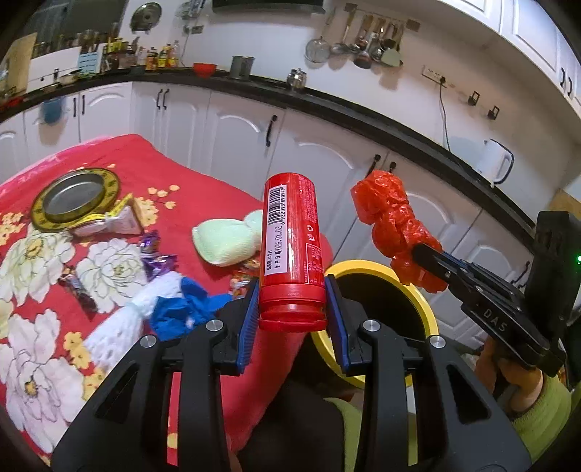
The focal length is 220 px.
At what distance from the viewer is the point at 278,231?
11.7 cm

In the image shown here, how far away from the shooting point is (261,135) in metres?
0.821

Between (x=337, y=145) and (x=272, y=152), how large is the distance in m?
0.262

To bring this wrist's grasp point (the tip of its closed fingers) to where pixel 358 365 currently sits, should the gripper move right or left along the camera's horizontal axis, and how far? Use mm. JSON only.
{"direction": "right", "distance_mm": 23}

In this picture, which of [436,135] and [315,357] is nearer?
[315,357]

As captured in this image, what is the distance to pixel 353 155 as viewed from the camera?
2.307 ft

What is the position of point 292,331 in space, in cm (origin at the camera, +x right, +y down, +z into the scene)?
(0.1, 4.6, 9.5)

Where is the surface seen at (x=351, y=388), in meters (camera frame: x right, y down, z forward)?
(0.102, 0.263, 0.296)

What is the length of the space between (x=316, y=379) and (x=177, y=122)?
1.252 m

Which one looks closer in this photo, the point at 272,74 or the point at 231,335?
the point at 231,335

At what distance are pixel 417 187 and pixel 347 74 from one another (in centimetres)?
83.0

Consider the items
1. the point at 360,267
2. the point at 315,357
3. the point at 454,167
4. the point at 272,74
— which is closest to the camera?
the point at 315,357

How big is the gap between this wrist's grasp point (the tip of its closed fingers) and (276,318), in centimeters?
3.4

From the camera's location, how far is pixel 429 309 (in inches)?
15.08

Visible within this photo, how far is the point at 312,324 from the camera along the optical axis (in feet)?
0.315

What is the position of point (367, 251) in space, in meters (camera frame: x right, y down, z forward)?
(0.303, 0.082, 0.848)

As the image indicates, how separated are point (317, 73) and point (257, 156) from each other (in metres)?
0.715

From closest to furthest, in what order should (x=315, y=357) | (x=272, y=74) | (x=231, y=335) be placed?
(x=231, y=335)
(x=315, y=357)
(x=272, y=74)

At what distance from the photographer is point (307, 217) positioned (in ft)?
0.406

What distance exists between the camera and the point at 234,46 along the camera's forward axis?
45.13 inches

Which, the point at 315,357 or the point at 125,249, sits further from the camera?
the point at 315,357

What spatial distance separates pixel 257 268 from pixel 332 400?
0.252 meters

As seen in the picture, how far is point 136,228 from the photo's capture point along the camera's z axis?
25.3 cm

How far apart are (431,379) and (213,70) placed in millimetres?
1332

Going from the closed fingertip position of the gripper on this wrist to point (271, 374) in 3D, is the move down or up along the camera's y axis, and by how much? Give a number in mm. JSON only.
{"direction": "down", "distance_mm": 110}

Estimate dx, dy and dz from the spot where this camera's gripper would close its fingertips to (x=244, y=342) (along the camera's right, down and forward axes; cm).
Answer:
(-1.7, 0.7, -5.6)

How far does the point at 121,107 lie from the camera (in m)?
1.014
